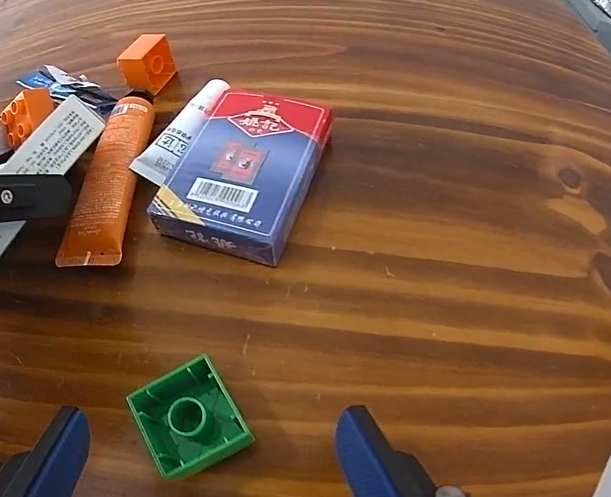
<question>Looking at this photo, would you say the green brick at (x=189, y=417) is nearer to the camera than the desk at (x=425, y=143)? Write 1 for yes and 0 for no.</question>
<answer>1</answer>
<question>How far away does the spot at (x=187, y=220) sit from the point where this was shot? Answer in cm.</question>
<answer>16.6 cm or so.</answer>
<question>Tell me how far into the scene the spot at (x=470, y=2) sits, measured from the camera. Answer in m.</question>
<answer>0.334 m or so.</answer>
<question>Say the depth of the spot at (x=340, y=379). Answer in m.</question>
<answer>0.150 m.</answer>
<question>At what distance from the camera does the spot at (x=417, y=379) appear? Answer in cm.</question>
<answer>I'd estimate 15.1 cm.</answer>
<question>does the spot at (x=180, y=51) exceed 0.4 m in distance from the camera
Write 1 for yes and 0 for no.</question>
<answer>0</answer>
